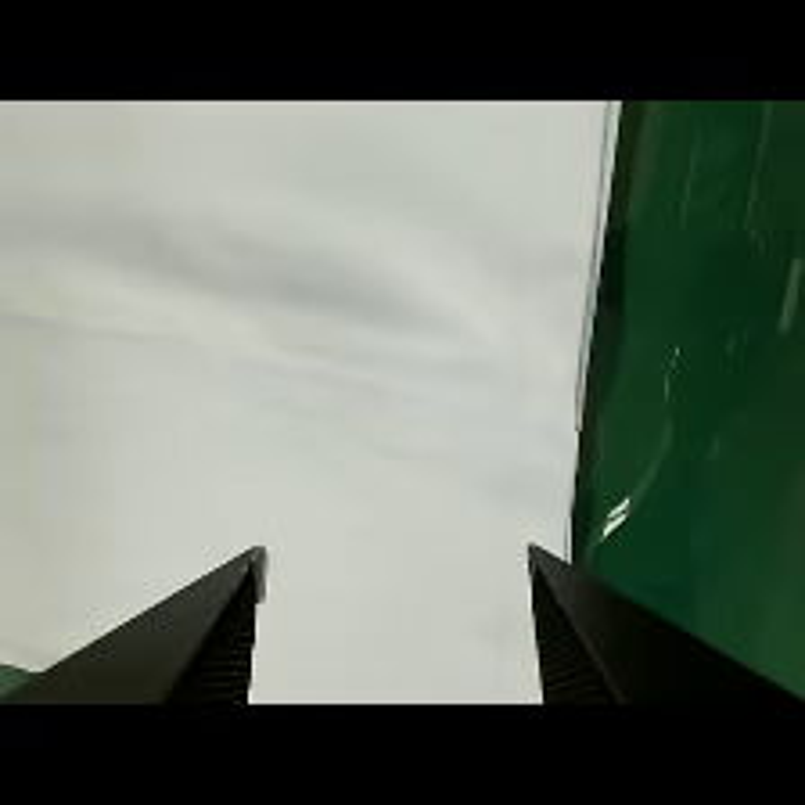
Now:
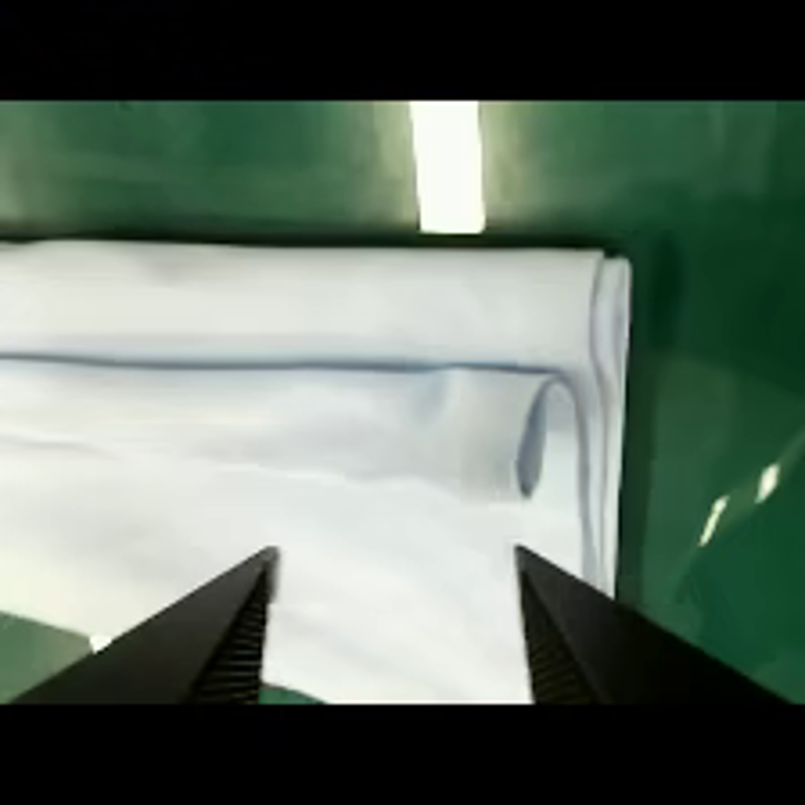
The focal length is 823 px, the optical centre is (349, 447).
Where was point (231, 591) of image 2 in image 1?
on the gripper
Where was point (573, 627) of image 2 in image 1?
on the gripper
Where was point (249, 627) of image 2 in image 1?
on the gripper
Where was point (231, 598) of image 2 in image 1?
on the gripper
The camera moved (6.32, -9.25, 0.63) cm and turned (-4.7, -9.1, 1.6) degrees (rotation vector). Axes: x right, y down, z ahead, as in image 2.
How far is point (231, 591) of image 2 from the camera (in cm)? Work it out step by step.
Match in image 1: it moves with the camera, so can't triangulate
Depth by eye: about 14.0 cm
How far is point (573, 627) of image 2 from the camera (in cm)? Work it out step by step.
Match in image 1: it moves with the camera, so can't triangulate
Depth by eye: about 13.8 cm
